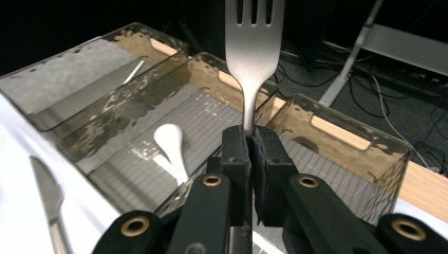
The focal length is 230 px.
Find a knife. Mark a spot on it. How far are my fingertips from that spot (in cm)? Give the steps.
Where the fingertips would meet: pixel (241, 140), depth ≈ 11.2 cm
Knife: pixel (52, 197), depth ≈ 29.6 cm
Ahead = object depth − fingertip depth = 29.6 − 11.2 = 18.4 cm
Right of the fingertips ≈ -23.1 cm
Down from the fingertips ≈ 8.5 cm
Straight-line distance = √(ahead² + right² + down²) = √(18.4² + (-23.1)² + 8.5²) = 30.7 cm
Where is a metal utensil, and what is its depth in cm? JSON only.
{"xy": [246, 70], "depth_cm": 10.5}
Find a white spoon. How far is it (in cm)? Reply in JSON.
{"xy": [168, 132], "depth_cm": 34.9}
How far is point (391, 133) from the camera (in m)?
1.278
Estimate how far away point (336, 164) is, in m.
0.340
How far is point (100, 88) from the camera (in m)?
0.442
